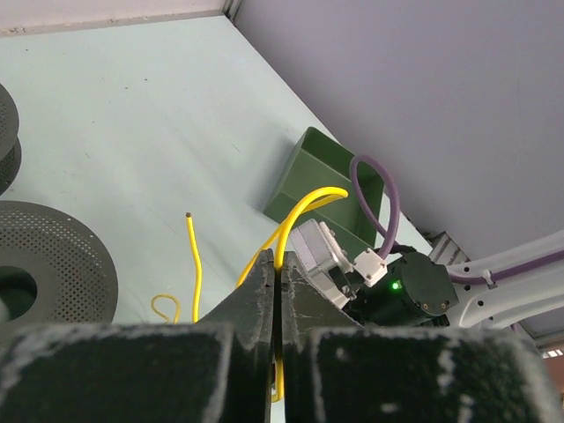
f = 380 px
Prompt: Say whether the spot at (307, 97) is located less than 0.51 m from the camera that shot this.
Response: no

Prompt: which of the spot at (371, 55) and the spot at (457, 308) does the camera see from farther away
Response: the spot at (371, 55)

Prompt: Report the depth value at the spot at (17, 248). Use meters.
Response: 0.371 m

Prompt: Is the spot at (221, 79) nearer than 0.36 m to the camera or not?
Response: no

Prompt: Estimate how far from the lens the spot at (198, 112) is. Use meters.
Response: 0.676 m

